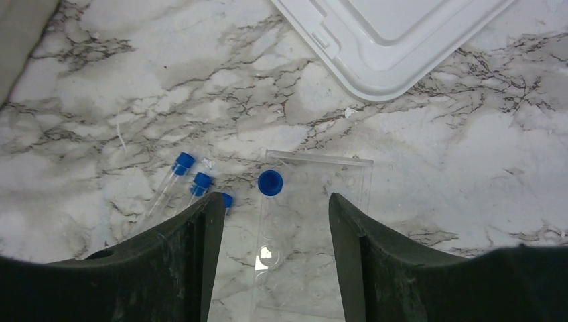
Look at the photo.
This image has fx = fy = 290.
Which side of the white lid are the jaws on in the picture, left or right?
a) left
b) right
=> a
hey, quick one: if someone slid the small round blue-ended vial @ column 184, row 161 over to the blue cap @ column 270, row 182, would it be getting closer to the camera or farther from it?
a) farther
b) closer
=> b
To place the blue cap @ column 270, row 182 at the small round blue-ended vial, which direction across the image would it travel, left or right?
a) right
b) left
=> b
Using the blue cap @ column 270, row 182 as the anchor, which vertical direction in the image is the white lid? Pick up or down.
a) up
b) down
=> a
